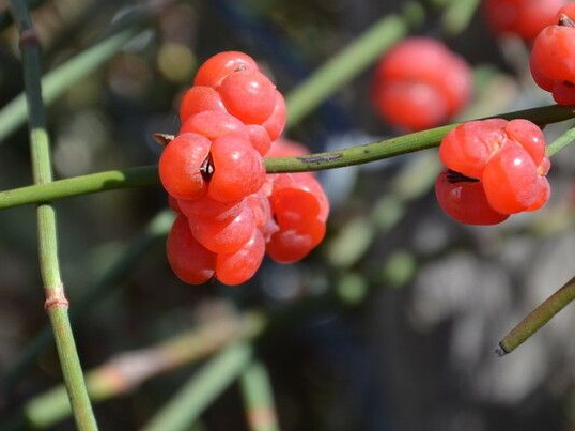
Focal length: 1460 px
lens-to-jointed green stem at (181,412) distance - 12.1 centimetres
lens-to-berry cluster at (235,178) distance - 8.4 centimetres
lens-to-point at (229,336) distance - 12.5 centimetres
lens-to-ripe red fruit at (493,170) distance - 8.3 centimetres
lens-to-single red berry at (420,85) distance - 12.9 centimetres
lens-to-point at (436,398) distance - 14.0 centimetres
